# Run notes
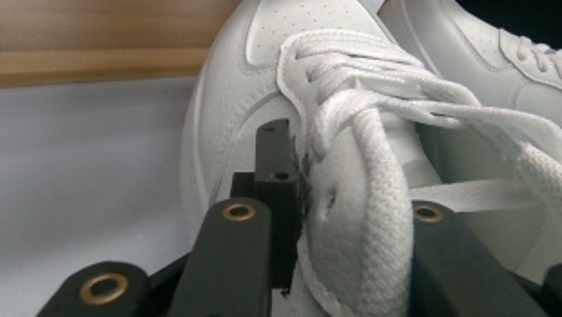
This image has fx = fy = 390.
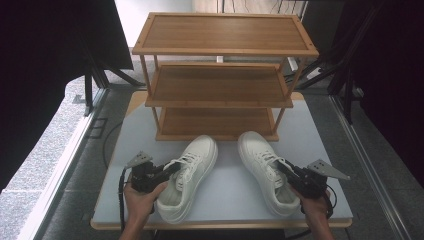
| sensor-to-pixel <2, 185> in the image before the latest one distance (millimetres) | 184 |
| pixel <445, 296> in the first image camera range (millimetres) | 58 |
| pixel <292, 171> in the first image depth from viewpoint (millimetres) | 89 |
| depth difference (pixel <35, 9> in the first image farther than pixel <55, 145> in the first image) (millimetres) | 54 |
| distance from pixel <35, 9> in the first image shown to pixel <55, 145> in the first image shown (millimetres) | 116 |
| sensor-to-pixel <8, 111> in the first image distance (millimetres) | 210 |
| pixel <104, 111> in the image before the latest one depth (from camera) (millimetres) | 237 |
